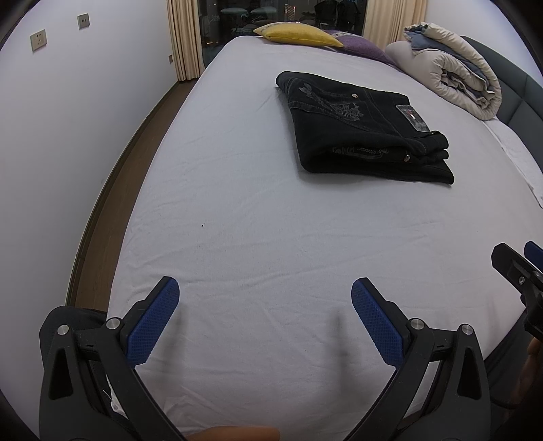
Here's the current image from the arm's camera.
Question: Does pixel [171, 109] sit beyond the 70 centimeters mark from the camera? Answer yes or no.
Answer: Yes.

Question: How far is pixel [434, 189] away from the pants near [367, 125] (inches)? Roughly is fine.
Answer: ~5 inches.

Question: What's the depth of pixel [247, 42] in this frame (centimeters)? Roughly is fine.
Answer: ~74 centimeters.

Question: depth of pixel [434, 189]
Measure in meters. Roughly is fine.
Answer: ~0.20 meters.

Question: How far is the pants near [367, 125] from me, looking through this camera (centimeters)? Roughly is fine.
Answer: ~23 centimeters.

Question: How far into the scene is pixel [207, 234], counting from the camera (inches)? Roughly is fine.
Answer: ~6 inches.

